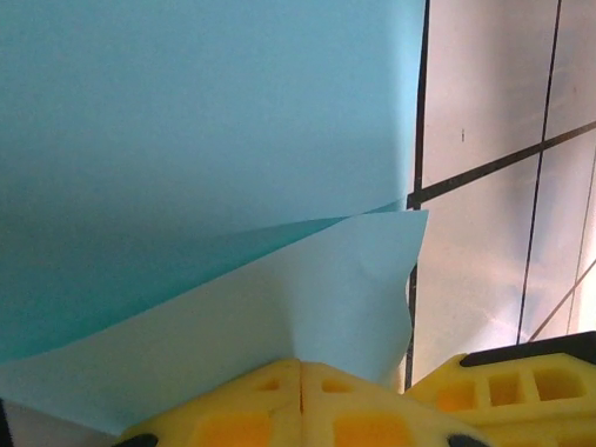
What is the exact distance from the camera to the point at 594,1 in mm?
205

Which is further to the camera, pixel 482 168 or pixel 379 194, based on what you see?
pixel 482 168

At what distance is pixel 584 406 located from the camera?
0.101 m

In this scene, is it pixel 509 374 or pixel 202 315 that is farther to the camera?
pixel 509 374

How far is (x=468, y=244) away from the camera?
0.504 feet

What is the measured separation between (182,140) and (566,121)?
0.200m

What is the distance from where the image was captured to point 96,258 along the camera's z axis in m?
0.061

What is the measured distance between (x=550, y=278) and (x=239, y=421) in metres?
0.220

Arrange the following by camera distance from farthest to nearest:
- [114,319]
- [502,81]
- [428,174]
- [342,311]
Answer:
[502,81]
[428,174]
[342,311]
[114,319]

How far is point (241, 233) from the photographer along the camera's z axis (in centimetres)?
7.9

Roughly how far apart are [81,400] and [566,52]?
211mm

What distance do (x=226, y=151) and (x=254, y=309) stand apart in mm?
29

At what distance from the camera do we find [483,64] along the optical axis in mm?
136

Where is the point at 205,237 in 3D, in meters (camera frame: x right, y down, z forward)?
(-0.015, 0.002, 0.073)

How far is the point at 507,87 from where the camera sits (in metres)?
0.152

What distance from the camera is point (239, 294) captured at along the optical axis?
80 mm

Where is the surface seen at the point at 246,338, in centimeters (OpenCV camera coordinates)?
(-0.9, 2.0, 8.2)

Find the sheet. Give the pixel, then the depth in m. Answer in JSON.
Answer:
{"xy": [151, 108], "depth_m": 0.063}
